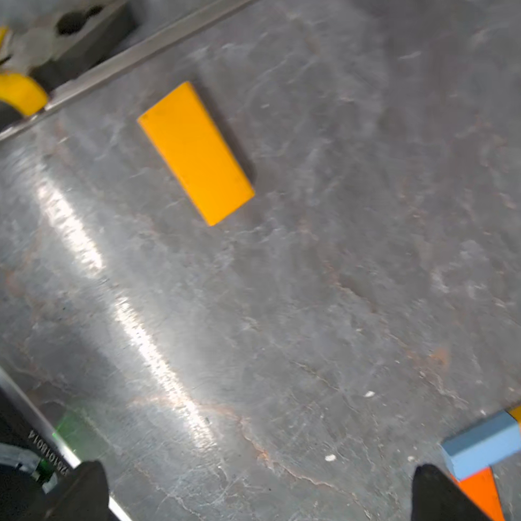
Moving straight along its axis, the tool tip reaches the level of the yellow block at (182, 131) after 4.9 inches.
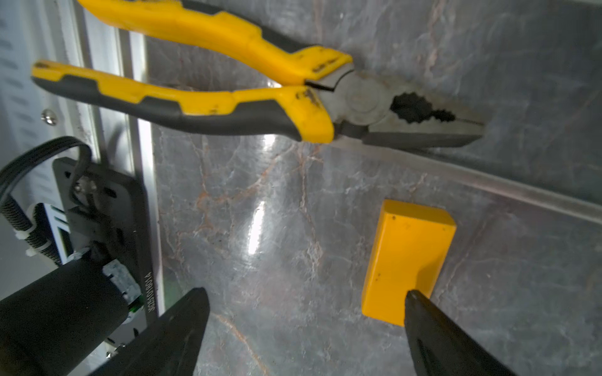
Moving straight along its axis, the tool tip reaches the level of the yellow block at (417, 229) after 0.4 inches.
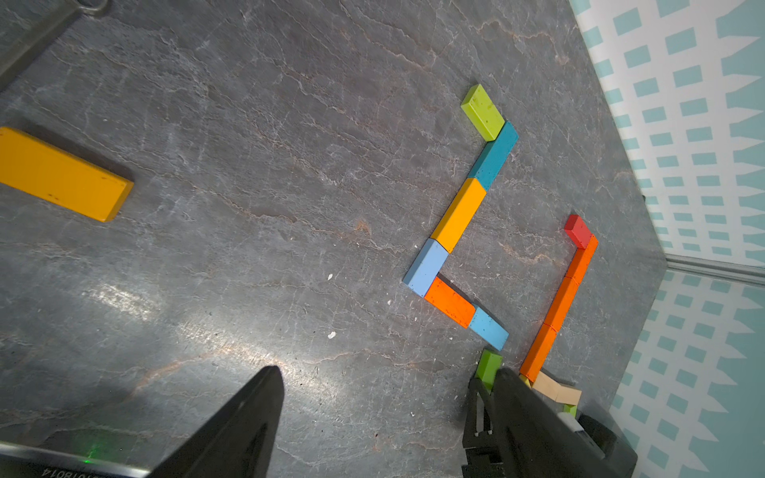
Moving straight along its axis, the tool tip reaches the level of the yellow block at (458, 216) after 9.3 inches.
